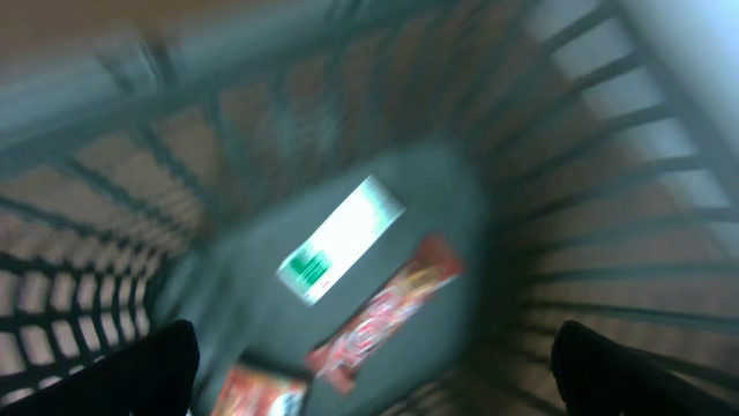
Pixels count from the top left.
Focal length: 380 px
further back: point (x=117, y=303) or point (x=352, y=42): point (x=117, y=303)
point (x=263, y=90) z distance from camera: 20.9 centimeters
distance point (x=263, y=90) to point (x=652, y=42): 22.6 centimeters
